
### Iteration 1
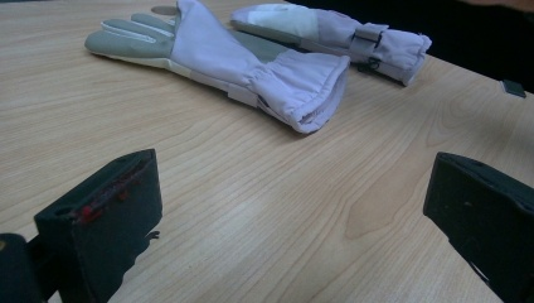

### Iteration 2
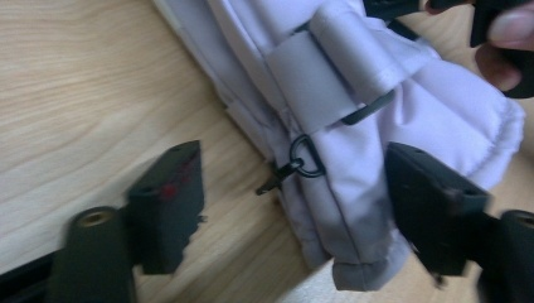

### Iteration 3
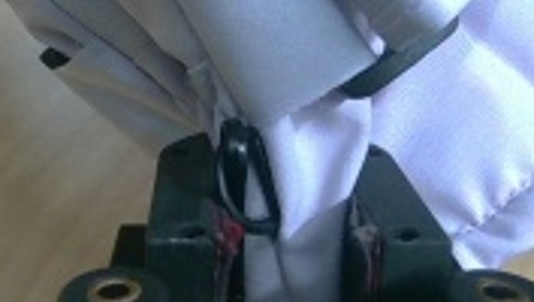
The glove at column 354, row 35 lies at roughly 8 cm from the camera.
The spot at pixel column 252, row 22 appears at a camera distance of 8 cm.
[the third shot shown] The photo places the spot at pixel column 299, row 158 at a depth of 9 cm.
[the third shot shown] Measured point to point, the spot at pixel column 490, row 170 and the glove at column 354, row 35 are 4 cm apart.
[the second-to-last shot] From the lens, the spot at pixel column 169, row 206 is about 7 cm away.
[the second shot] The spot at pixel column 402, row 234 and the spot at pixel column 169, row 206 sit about 7 cm from each other.
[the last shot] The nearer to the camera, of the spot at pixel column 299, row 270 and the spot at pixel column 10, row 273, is the spot at pixel column 299, row 270.
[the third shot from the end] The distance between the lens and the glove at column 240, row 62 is 22 cm.
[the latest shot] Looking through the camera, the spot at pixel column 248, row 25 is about 8 cm away.
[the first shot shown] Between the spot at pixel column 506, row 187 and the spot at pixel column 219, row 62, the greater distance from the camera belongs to the spot at pixel column 219, row 62.
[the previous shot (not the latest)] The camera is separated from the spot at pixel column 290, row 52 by 9 cm.
